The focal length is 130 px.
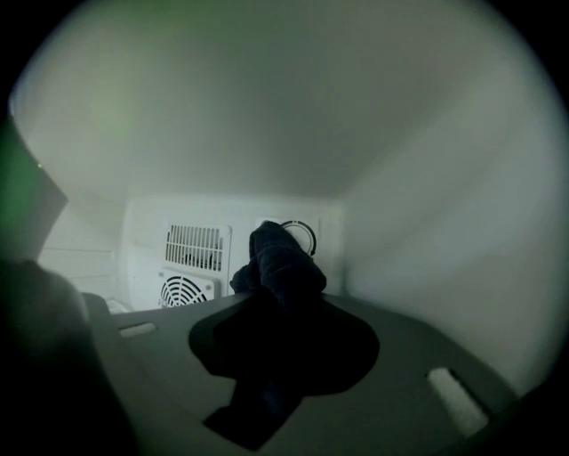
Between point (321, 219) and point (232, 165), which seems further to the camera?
point (321, 219)

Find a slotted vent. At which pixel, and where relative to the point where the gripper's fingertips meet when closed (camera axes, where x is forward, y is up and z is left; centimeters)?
(198, 248), offset (2.8, 2.7, 9.2)

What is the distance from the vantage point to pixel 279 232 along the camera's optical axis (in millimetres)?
119

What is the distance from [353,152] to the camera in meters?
0.069

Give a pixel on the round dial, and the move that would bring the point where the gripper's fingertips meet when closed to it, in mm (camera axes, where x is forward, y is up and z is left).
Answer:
[301, 236], offset (23, 42, -22)

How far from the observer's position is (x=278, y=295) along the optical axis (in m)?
0.083

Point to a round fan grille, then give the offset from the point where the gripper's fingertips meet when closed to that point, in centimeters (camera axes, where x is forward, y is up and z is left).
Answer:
(181, 291), offset (1.4, -2.3, 11.3)

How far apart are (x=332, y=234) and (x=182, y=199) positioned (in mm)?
178

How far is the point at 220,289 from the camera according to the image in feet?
0.415

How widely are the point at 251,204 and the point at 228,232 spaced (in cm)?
3.9

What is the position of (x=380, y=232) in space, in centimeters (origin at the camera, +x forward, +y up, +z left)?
(7.2, -0.5, -5.7)

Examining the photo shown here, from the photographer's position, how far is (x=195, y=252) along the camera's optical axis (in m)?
0.134

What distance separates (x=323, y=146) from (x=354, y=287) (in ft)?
0.345

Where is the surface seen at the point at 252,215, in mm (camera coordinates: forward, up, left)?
(135, 10, 35)

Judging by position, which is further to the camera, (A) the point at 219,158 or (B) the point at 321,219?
(B) the point at 321,219

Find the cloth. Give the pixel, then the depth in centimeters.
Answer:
[279,264], 9.7 centimeters

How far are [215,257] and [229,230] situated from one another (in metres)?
0.034

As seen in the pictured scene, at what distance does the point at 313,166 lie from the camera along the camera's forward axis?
0.089 metres

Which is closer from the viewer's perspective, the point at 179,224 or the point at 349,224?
the point at 349,224

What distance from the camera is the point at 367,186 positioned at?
85mm

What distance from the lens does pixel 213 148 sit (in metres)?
0.070
